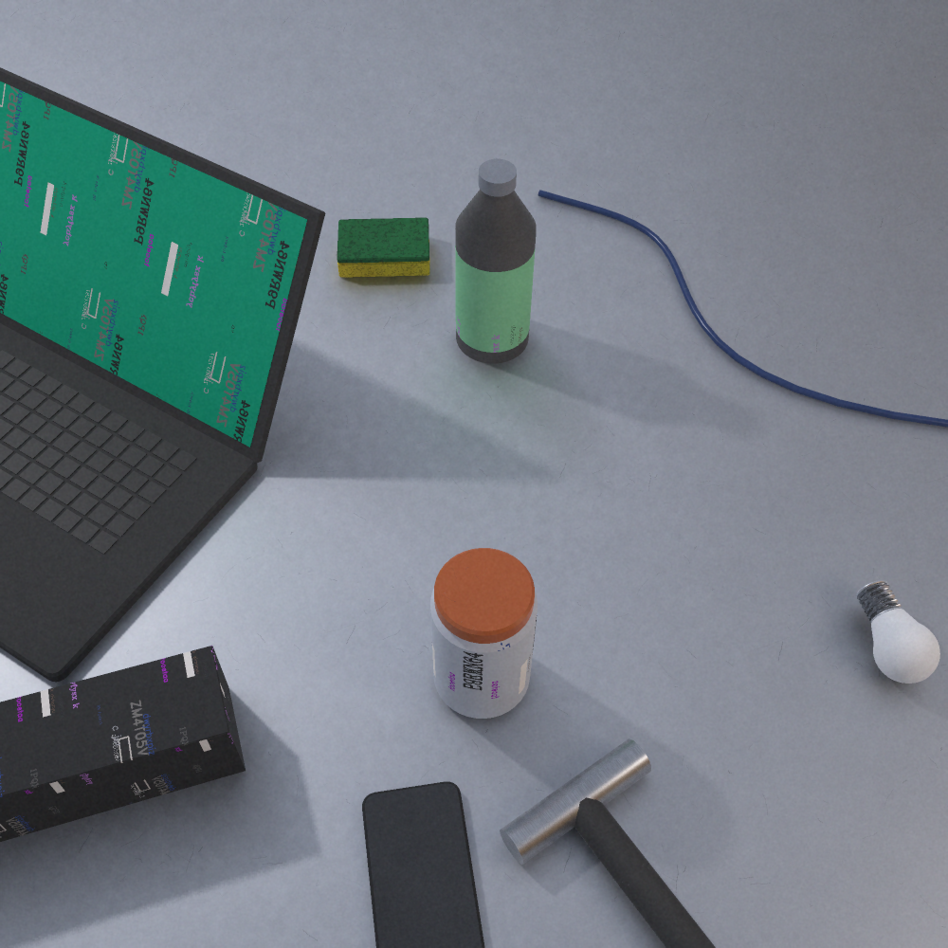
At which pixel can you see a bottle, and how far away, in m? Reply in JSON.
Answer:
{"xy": [494, 268], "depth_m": 0.909}

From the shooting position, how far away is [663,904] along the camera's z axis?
701mm

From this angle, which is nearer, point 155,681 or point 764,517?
point 155,681

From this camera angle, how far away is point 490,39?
1301 mm

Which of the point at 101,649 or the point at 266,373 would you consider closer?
the point at 101,649

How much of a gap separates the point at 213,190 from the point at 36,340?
0.248m

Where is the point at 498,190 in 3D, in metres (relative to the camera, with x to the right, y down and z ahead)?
(0.019, -0.222, 0.866)

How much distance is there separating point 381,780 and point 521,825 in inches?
4.20

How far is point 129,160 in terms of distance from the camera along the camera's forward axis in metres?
0.901

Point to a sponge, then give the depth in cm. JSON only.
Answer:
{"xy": [383, 247], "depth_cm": 105.4}

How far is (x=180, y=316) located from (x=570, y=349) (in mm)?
345

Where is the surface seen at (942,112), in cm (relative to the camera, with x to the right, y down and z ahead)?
(51.8, -40.0, 122.6)

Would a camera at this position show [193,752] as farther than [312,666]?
No

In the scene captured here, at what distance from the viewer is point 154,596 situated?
85.8 cm

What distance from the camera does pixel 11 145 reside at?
95.1cm

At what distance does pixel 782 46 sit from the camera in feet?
4.256

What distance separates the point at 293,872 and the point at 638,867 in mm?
227

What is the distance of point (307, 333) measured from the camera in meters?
1.022

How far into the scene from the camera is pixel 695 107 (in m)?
1.228
